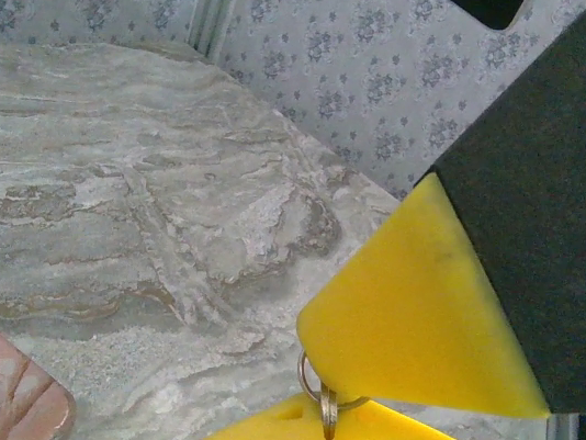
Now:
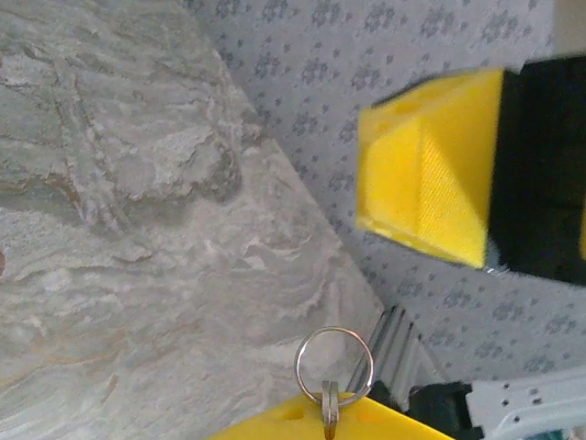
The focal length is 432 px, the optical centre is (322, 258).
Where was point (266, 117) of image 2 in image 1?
[346, 155]
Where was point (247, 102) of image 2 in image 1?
[322, 146]
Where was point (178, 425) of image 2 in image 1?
out of view
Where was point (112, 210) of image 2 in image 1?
[210, 301]
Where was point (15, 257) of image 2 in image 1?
[119, 385]
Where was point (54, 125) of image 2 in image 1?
[134, 233]
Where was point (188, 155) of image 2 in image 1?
[275, 218]
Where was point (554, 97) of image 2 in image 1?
moved
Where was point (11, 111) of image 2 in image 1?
[91, 233]
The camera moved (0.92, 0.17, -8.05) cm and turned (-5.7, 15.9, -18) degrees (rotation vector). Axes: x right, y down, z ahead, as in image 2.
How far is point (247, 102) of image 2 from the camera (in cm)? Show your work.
Same point in image 1: (322, 146)
Lens distortion: small
Corrected for the turn = (322, 146) rotated by (5.7, -15.9, 18) degrees = (244, 82)
Shift in y = 82 - 102 = -20 px
Pixels from centre = 82 - 258 = -176 px
Depth = (focal length * move down - pixels from centre * move ahead) / shift = (432 * 0.17 - (-176) * (-8.05)) / (-20) = (73.44 - 1416.8) / (-20) = -1343.36 / (-20) = 67.2 cm
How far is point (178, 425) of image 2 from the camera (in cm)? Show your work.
Same point in image 1: out of view, so can't triangulate
Depth by eye ≈ 35.3 cm
